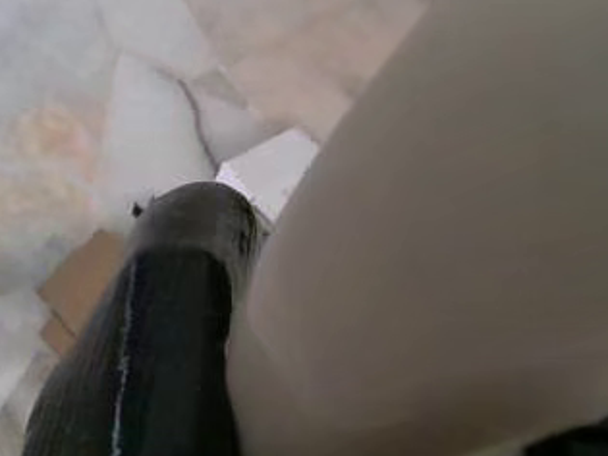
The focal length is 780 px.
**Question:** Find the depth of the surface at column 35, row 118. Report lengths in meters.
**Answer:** The surface at column 35, row 118 sits about 0.850 meters away.

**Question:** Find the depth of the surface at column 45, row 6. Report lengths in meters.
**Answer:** The surface at column 45, row 6 sits about 0.914 meters away.

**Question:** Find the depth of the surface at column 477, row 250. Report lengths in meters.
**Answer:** The surface at column 477, row 250 sits about 0.062 meters away.

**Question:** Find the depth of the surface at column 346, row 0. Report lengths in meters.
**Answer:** The surface at column 346, row 0 sits about 1.009 meters away.

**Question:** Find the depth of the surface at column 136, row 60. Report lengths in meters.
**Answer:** The surface at column 136, row 60 sits about 0.908 meters away.

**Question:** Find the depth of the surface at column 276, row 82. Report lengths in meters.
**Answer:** The surface at column 276, row 82 sits about 0.934 meters away.

